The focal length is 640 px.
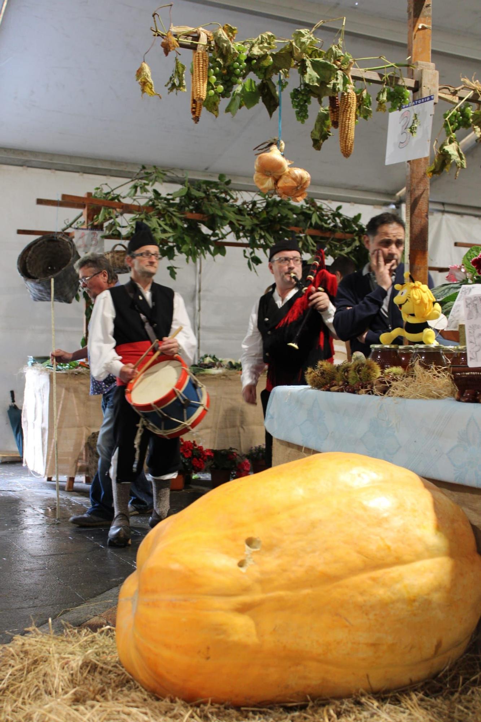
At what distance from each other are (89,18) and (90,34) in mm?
173

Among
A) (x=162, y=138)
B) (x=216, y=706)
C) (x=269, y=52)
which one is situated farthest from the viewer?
(x=162, y=138)

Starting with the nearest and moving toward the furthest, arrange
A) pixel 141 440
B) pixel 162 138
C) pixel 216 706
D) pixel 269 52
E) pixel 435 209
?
pixel 216 706 → pixel 269 52 → pixel 141 440 → pixel 162 138 → pixel 435 209

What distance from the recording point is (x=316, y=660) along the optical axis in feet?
3.55

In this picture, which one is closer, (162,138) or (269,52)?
(269,52)

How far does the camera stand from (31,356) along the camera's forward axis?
7.04 m

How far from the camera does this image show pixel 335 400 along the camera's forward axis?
6.22 feet

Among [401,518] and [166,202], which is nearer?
[401,518]

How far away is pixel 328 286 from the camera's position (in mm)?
3820

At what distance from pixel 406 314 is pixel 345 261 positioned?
4728 millimetres

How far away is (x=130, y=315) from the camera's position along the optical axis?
381 cm

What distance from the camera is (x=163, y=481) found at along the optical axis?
387 cm

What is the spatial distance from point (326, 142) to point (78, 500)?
185 inches

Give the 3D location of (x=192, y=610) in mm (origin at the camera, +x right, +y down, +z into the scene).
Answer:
(-80, 417, 1077)

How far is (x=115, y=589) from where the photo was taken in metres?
2.77

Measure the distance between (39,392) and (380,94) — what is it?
4131mm

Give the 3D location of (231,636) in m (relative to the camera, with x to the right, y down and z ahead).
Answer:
(-0.01, 0.46, 1.06)

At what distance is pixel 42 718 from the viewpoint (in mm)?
1060

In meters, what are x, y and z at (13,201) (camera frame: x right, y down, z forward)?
(-2.55, -1.79, 7.24)

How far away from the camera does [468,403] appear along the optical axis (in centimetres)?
146

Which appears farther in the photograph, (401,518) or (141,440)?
(141,440)

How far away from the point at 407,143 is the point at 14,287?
19.3 feet

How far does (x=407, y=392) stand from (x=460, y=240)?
7.93 m
